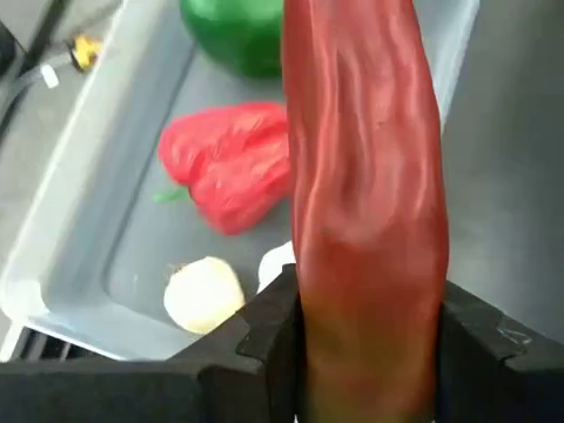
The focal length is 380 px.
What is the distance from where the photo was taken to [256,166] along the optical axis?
20.1cm

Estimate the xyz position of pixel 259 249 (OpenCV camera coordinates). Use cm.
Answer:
(-1.4, 2.5, 24.8)

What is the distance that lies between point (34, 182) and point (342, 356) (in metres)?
1.508

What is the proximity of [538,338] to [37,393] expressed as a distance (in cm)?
7.0

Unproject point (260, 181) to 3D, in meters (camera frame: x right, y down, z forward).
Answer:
(-0.011, -0.015, 0.200)

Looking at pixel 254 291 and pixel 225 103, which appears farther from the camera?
pixel 225 103

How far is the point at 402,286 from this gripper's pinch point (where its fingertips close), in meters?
0.035

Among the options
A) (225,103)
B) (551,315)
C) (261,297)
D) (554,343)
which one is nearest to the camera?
(554,343)

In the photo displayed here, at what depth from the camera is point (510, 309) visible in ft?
0.693

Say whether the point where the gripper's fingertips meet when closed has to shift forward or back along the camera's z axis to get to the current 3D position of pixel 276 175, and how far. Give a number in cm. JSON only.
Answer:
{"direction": "forward", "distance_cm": 9.6}

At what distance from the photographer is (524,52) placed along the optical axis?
0.237m

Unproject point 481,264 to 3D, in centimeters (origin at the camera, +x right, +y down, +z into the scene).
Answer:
(12.1, 3.3, 21.9)

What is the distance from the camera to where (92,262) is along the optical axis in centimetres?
25.0

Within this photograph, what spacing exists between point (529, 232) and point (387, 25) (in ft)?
0.644

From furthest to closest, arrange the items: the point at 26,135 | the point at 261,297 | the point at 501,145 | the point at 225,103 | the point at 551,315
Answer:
1. the point at 26,135
2. the point at 225,103
3. the point at 501,145
4. the point at 551,315
5. the point at 261,297

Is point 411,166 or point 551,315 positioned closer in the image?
point 411,166

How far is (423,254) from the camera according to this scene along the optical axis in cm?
7.3

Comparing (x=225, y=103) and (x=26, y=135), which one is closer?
(x=225, y=103)

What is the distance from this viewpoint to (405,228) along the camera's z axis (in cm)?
7.3

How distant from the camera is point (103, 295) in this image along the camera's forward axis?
25.3 cm

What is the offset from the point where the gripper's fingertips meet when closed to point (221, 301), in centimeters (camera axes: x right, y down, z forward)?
(-5.5, 2.9, 10.7)

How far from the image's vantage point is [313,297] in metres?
0.078

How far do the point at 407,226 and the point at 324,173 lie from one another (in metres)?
0.019

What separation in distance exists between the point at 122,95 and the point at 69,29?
147.7cm

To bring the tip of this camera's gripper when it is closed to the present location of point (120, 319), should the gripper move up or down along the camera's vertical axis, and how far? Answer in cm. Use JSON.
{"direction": "down", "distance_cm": 4.3}

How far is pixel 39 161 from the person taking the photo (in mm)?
1348

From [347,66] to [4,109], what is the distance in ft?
5.504
